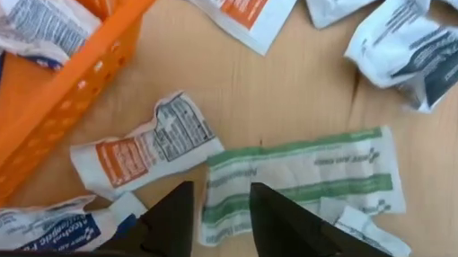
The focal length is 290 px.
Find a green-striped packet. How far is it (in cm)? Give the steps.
Location: (303, 172)
Endpoints: (206, 200), (397, 167)
Size in the image = sqrt((397 - 206)^2 + (200 - 167)^2) = 194 px
Real size: about 7.5 cm
Distance from the camera = focal length * real size / size in the image = 290 * 7.5 / 194 = 11.2 cm
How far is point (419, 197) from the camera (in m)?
0.11
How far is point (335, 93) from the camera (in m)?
0.12
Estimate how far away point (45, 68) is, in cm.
11.2
